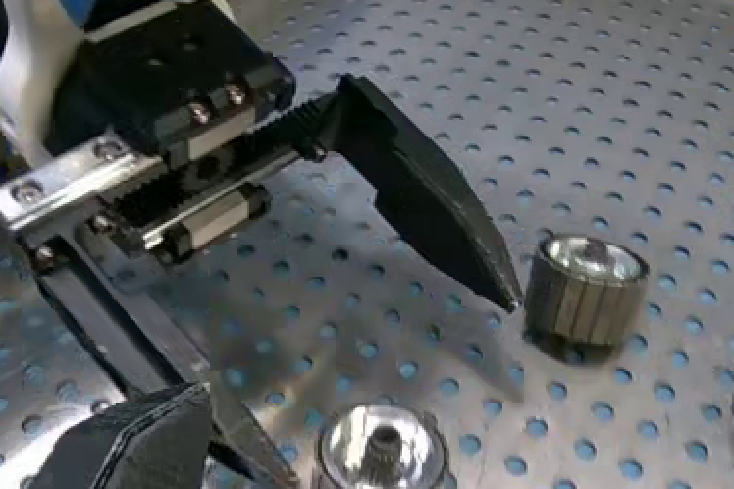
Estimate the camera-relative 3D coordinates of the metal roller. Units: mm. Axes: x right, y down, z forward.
(62, -18, 237)

